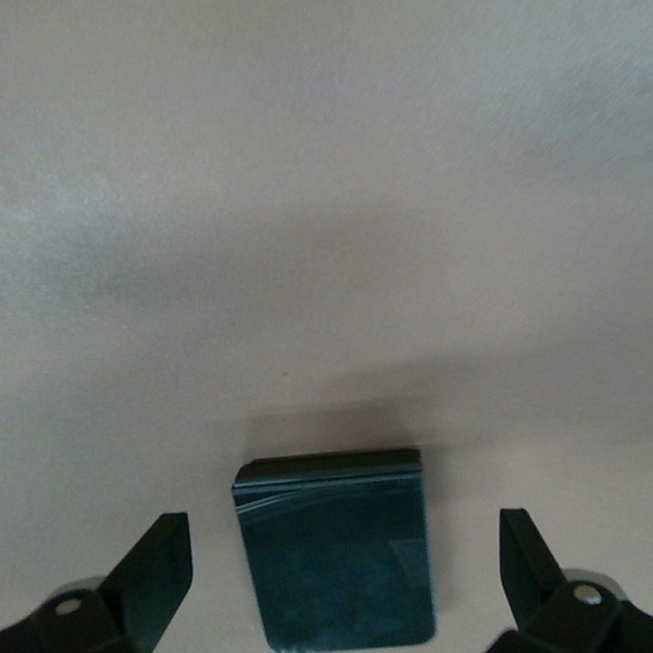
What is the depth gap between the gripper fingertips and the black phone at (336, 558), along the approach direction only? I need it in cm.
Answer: Around 3.4 centimetres forward.
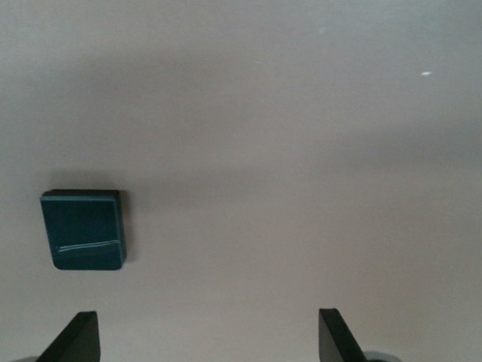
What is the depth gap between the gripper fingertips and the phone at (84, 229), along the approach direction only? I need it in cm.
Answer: Around 19.6 centimetres forward.
